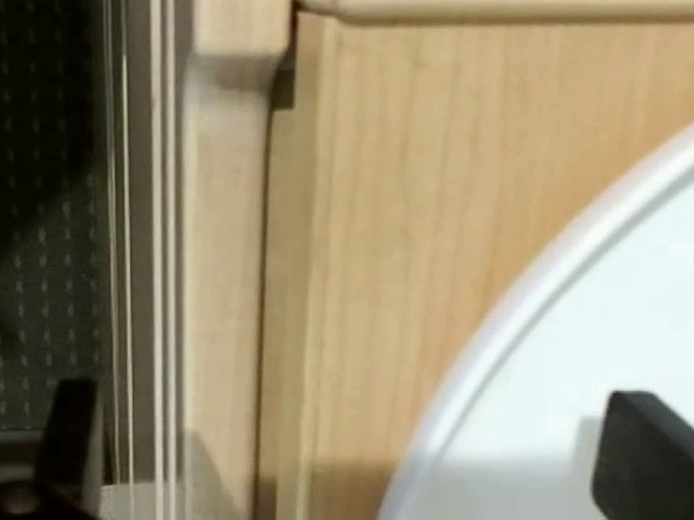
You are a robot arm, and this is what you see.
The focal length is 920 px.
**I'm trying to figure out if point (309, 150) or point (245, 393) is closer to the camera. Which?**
Of point (309, 150) and point (245, 393), nearest the camera position is point (309, 150).

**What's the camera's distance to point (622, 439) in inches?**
The z-distance from the camera to point (622, 439) is 6.4 in.

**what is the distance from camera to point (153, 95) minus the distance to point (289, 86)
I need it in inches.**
Point (153, 95) is farther from the camera than point (289, 86) by 2.8 in.

